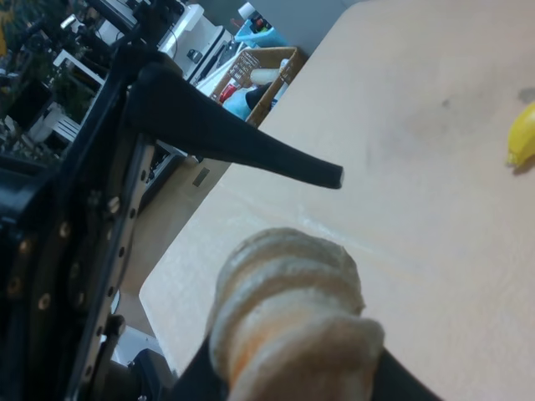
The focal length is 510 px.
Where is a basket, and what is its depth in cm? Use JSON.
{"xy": [248, 69], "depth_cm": 146.6}
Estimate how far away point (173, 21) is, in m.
2.681
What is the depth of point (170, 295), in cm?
68.3
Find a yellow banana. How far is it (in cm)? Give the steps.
Location: (522, 134)
Opposite edges: (520, 114), (520, 166)
Size in the image = 166 - 114 = 52 px
Actual size ~ 4.1 cm
Depth = focal length * actual size / size in the image = 510 * 4.1 / 52 = 40.2 cm
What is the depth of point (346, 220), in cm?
51.9
